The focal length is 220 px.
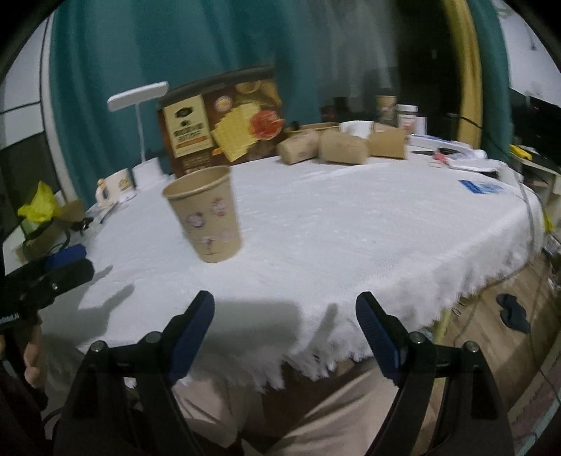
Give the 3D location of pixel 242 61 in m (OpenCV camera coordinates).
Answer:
(-0.132, -0.542, 0.500)

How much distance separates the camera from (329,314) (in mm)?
154

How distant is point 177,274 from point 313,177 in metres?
0.273

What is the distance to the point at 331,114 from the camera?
905mm

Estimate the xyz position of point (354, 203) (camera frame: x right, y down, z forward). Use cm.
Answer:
(9.2, -4.1, 27.1)

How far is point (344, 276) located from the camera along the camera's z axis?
174mm

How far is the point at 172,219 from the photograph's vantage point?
324mm

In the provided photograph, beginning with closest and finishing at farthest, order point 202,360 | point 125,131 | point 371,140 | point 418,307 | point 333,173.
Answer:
point 202,360 < point 418,307 < point 333,173 < point 371,140 < point 125,131

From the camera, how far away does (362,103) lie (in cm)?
91.8

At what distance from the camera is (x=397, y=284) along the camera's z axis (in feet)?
0.524

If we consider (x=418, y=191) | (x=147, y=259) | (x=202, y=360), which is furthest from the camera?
(x=418, y=191)

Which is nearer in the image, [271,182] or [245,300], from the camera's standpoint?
[245,300]

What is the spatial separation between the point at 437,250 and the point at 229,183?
0.210 metres

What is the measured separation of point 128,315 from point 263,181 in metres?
0.316

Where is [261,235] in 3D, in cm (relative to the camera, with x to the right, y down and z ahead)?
(-2.6, 0.0, 24.5)

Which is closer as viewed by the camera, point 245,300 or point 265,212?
point 245,300

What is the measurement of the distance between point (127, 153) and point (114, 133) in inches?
3.78

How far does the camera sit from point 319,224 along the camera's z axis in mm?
244

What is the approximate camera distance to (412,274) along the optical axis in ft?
0.527

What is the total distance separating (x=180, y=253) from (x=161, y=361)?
0.199 meters

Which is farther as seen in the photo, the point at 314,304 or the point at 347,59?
the point at 347,59

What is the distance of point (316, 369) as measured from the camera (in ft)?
0.622

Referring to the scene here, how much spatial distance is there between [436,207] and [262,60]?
24.17 inches
